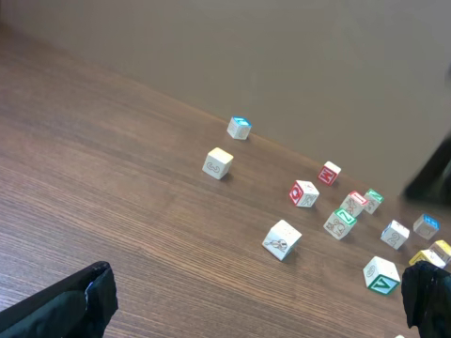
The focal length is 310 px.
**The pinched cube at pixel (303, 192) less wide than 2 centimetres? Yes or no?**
no

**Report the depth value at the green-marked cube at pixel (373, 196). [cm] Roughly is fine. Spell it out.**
fifty-four centimetres

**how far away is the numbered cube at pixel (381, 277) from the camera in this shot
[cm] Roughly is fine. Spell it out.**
thirty-seven centimetres

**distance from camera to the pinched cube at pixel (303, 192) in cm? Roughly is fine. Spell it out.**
forty-five centimetres

